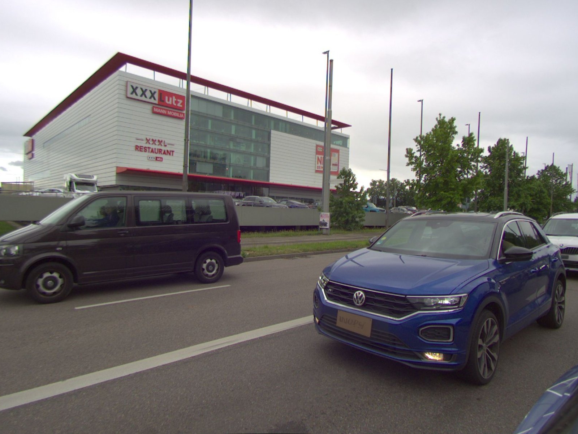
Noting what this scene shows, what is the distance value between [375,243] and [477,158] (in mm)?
34745

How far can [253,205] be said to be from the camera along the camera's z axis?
79.5ft

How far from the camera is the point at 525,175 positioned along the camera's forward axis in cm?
4483

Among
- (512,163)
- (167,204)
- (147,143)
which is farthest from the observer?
(147,143)

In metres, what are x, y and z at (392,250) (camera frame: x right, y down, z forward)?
(1.26, 0.39, 4.47)

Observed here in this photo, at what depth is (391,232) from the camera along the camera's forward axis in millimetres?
4960

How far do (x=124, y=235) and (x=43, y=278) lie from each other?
1.45 m

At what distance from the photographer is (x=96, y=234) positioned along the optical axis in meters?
6.30

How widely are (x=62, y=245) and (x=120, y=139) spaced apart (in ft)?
229

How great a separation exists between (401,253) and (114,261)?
5.10 m

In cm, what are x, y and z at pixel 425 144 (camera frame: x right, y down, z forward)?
(1280, -657, 3439)

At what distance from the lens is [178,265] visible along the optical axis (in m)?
7.26

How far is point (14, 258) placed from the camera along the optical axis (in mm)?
5586

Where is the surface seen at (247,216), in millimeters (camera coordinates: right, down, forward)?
(-2820, -54, 23866)

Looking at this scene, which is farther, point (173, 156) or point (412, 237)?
point (173, 156)

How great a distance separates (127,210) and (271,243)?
29.0 feet

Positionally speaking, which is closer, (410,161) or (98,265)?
(98,265)

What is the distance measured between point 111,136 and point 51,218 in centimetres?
6999

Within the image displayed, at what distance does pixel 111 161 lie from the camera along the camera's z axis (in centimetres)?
6875

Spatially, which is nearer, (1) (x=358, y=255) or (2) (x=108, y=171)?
(1) (x=358, y=255)

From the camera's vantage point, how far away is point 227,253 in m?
8.03

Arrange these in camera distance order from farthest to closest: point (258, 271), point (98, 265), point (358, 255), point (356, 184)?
point (356, 184)
point (258, 271)
point (98, 265)
point (358, 255)

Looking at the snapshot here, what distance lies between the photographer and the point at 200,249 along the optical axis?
7.56 metres
